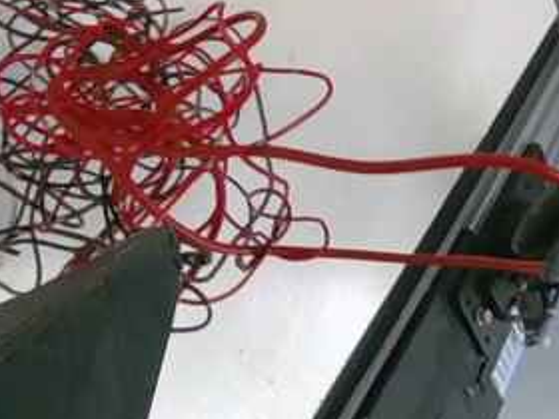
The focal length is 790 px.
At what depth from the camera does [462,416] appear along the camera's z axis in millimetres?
570

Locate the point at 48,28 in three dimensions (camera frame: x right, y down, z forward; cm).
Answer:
(-9.4, -7.5, 33.6)

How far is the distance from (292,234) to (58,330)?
1.157 ft

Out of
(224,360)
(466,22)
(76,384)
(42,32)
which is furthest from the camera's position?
(466,22)

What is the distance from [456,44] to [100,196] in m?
0.35

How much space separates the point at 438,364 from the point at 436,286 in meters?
0.05

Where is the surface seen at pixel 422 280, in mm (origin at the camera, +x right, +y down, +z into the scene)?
(101, 50, 549)

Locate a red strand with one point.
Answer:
(400,162)

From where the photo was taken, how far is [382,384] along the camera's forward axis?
0.51m

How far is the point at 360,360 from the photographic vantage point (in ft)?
1.64

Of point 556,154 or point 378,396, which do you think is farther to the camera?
point 556,154

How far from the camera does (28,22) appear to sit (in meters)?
0.34

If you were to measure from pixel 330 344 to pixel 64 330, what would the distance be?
381 mm

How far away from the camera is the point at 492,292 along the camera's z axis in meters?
0.60

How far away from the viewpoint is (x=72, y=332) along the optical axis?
0.11m

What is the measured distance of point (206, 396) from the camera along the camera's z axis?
0.41 metres

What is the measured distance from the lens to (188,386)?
15.64 inches

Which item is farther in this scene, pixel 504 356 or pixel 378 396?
pixel 504 356
